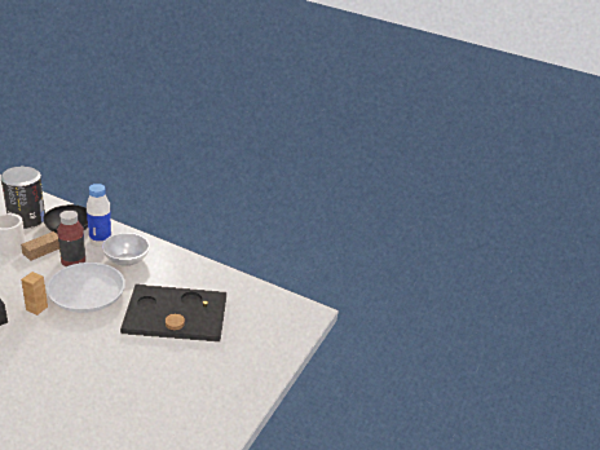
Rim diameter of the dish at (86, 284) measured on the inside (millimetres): 128 millimetres
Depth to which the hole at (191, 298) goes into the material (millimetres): 8 millimetres
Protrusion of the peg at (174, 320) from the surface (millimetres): 8 millimetres
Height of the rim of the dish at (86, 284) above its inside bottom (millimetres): 16 millimetres
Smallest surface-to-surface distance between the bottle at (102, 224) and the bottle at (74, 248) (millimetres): 36 millimetres
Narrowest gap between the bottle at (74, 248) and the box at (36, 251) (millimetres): 26 millimetres
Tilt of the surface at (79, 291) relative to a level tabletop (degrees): 0 deg
